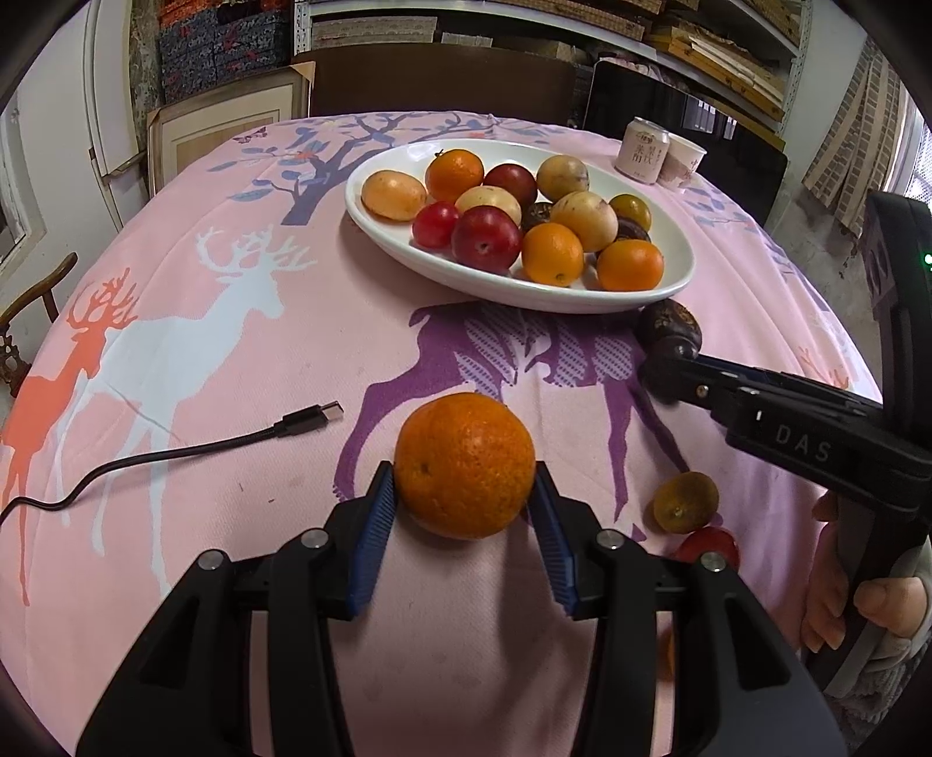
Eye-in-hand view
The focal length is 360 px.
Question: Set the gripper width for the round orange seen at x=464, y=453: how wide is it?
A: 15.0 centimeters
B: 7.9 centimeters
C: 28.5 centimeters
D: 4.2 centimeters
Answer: D

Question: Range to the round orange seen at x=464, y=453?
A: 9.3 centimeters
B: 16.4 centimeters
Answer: A

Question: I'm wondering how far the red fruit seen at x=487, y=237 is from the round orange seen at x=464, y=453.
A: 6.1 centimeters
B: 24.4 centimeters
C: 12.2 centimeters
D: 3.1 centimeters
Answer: C

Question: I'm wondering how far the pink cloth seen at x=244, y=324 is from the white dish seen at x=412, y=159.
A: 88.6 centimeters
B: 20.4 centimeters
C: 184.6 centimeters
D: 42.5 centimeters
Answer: B

